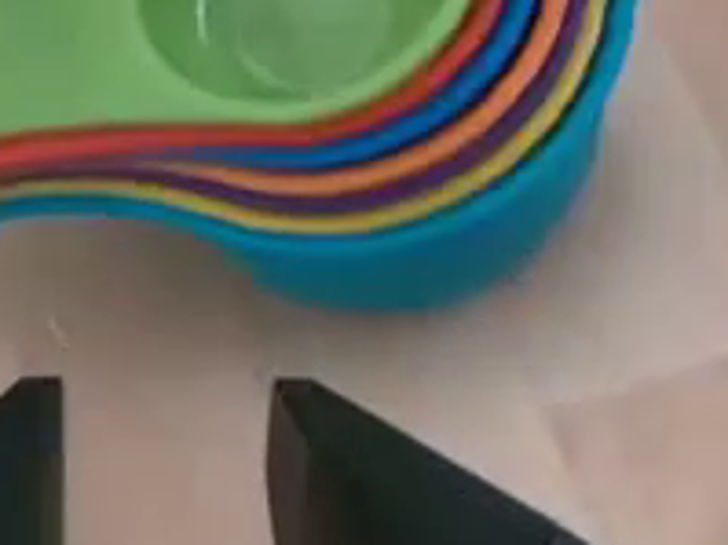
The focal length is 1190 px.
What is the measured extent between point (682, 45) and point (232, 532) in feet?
0.408

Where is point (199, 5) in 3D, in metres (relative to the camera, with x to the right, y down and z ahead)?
(-0.027, -0.044, 0.193)

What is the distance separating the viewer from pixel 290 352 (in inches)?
9.18

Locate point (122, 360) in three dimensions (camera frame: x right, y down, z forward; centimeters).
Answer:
(-4.9, 1.8, 23.7)

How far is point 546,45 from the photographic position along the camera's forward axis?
0.587ft

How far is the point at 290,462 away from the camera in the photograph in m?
0.103

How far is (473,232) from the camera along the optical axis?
7.47 inches

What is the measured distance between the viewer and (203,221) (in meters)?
0.186

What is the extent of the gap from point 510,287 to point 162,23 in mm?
84

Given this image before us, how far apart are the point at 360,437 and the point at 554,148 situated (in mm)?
99

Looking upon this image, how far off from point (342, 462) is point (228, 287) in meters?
0.153

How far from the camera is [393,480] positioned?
84 millimetres

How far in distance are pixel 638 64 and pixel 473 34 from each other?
74 millimetres

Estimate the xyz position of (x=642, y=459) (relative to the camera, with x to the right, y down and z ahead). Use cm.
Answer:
(4.5, 3.1, 21.9)

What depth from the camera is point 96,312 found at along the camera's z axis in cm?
24.1

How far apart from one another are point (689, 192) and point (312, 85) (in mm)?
80

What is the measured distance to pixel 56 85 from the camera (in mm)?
183

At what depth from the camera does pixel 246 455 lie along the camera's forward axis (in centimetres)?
22.8
